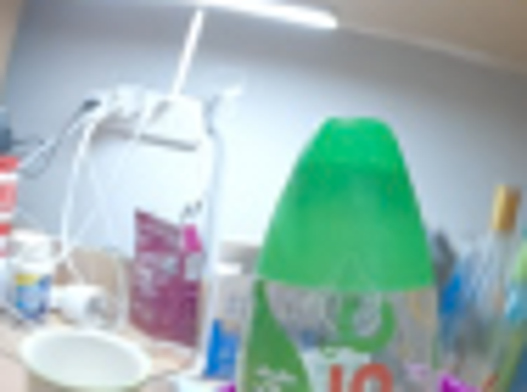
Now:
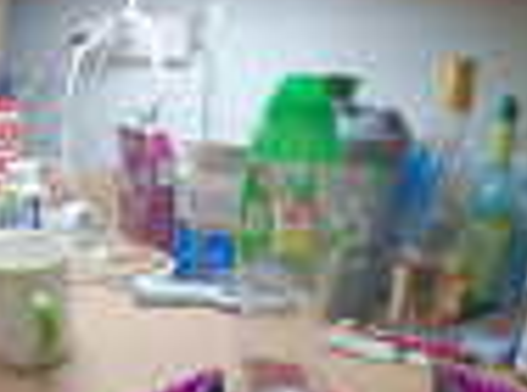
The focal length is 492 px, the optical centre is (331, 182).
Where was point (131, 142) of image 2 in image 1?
[153, 230]
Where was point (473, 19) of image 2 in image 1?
[479, 135]
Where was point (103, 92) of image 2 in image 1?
[101, 164]
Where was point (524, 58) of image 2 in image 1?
[520, 174]
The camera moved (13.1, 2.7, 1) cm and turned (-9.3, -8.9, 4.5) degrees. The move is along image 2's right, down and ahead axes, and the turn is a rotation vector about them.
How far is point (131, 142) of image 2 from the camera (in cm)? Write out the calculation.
In image 1: (153, 230)
Lens distortion: too large to triangulate
Estimated depth ≈ 58.0 cm
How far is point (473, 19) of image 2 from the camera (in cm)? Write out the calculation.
In image 1: (479, 135)
Lens distortion: too large to triangulate
Estimated depth ≈ 70.7 cm
